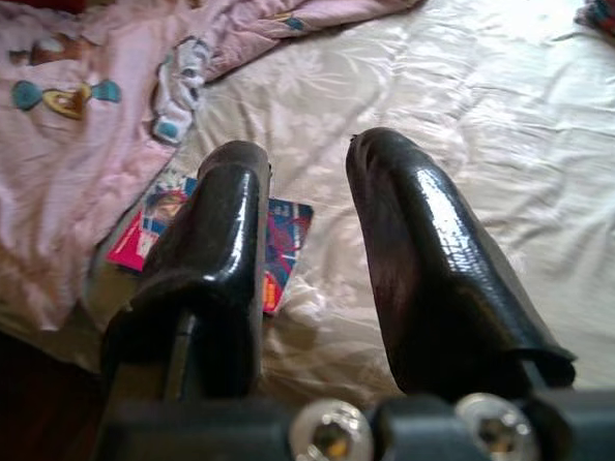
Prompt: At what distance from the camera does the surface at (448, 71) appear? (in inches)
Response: Around 31.0 inches

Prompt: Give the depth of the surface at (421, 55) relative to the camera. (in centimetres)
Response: Around 81.9 centimetres

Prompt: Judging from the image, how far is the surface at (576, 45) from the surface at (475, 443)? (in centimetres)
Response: Around 105.2 centimetres

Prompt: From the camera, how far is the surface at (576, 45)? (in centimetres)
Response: Around 85.8 centimetres

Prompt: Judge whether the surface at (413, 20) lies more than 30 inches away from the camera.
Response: Yes

